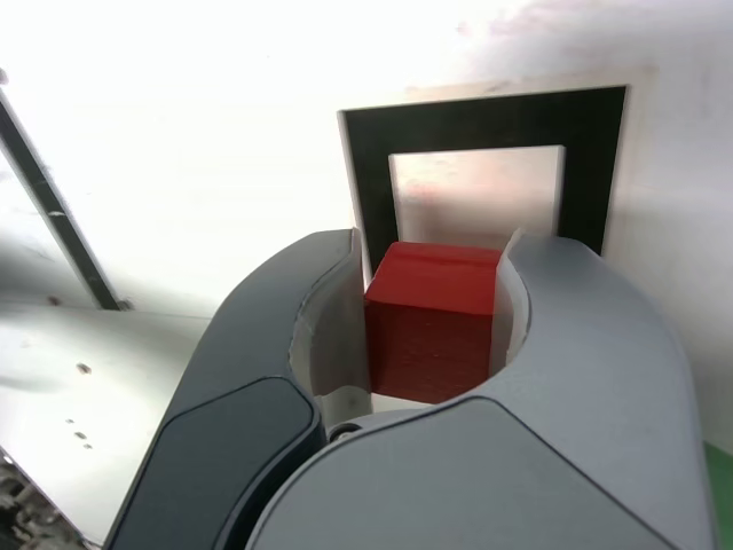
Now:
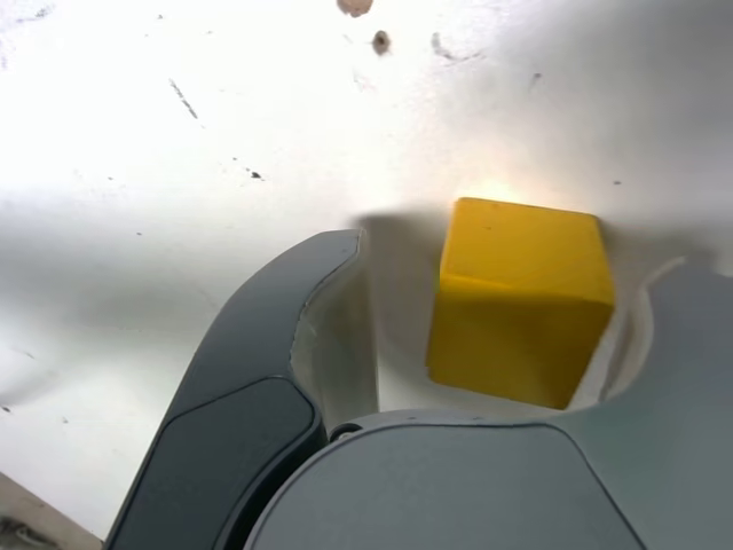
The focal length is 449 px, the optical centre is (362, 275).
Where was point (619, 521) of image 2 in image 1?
on the gripper
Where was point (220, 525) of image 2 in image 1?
on the gripper
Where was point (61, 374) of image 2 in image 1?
hidden
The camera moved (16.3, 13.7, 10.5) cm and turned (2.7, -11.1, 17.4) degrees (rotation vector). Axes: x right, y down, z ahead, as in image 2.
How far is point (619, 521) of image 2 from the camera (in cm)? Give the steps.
Match in image 1: it moves with the camera, so can't triangulate
Depth ≈ 4.9 cm
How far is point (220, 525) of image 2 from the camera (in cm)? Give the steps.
Match in image 1: it moves with the camera, so can't triangulate
Depth ≈ 5.7 cm
